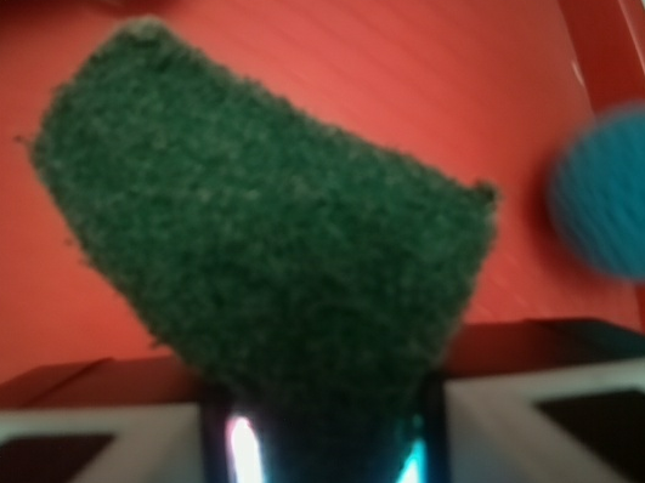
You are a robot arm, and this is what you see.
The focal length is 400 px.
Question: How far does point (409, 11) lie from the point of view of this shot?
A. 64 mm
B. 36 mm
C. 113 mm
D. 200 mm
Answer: C

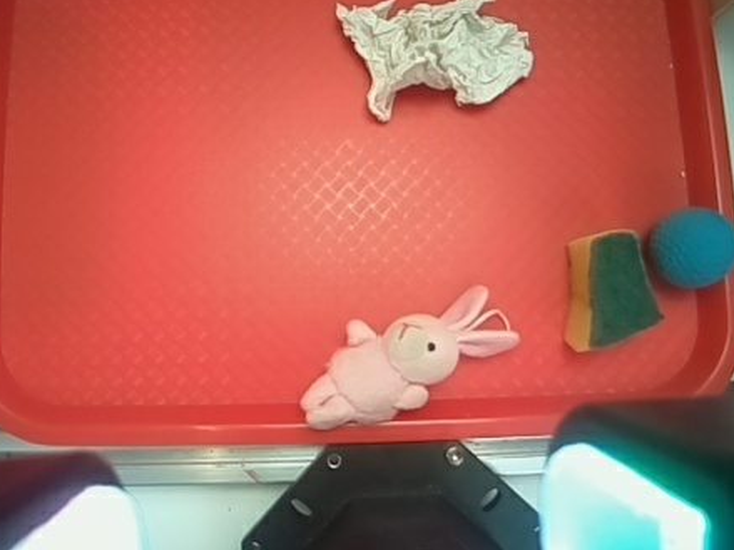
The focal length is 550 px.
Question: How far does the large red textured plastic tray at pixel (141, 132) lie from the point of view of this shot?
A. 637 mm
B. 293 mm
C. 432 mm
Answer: B

